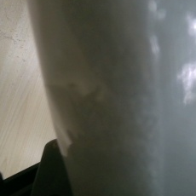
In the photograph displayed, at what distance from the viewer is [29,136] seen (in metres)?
0.319

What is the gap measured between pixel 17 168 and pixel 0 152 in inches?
2.68

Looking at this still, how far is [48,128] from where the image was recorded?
1.253 feet

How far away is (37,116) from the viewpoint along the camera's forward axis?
321 millimetres

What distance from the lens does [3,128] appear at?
0.818 ft

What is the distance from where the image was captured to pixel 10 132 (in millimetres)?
268

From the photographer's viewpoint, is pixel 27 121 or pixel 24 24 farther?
pixel 27 121

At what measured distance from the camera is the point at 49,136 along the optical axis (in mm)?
397

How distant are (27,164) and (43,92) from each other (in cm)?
13.3

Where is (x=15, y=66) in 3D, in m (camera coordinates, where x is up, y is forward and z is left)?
(0.037, 0.233, 0.095)

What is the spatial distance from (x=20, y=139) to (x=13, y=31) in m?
0.160

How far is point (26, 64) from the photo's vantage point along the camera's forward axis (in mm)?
252

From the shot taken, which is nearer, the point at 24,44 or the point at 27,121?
the point at 24,44

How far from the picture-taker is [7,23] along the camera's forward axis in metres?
0.201

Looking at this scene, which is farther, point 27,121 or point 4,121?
point 27,121

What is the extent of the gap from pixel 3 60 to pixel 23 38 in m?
0.038

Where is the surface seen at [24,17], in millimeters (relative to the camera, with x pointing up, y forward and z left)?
(89, 220, 80)
